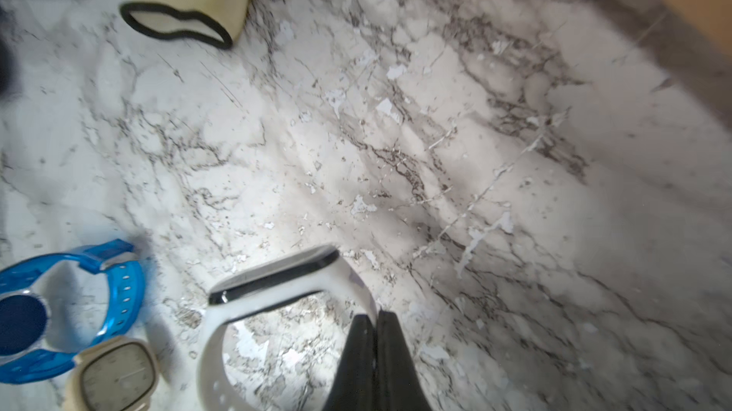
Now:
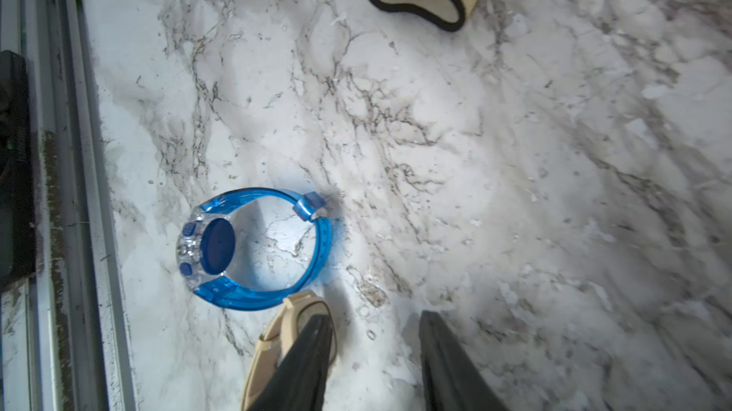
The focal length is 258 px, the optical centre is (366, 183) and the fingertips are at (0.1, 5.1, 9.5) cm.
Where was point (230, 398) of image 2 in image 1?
out of view
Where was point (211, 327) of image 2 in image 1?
[42, 401]
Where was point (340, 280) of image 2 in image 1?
[158, 314]
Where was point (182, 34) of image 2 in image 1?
out of view
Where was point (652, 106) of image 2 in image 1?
[394, 85]
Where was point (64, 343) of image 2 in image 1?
out of view
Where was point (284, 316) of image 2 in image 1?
[70, 375]
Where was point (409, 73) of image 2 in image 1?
[196, 98]
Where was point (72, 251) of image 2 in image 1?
out of view
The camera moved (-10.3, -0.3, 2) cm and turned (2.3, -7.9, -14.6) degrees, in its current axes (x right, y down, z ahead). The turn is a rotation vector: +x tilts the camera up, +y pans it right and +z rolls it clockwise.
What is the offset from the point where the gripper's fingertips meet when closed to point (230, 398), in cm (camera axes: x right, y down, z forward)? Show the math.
In image 1: out of view, so can't triangulate
Depth by eye ≈ 14.4 cm
Right of the camera ≈ -7.6 cm
Down from the camera ≈ 11.3 cm
Offset = (right, down, depth) - fingertips = (-7.6, 11.3, 14.4) - (0.1, 5.1, 9.5) = (-7.7, 6.2, 4.9) cm
Between the fingers? no
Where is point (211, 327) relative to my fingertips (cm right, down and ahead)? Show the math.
In image 1: (42, 401)
Lens distortion: small
Corrected for the turn = (42, 401) rotated by (-2.3, 7.9, 14.6) degrees = (77, 309)
Parallax in x = 77 - 211 = -134 px
Pixels from centre = 77 - 366 = -289 px
Depth = (focal length × move right - pixels from centre × move ahead) / parallax = (258 × (-10.3) - (-289) × 2) / (-134) = (-2657.4 - (-578)) / (-134) = -2079.4 / (-134) = 15.5 cm
Right of the camera ≈ -9.3 cm
Down from the camera ≈ 8.1 cm
Offset = (right, down, depth) - fingertips = (-9.3, 8.1, 15.5) - (0.1, 5.1, 9.5) = (-9.4, 3.0, 6.0) cm
Between the fingers? no
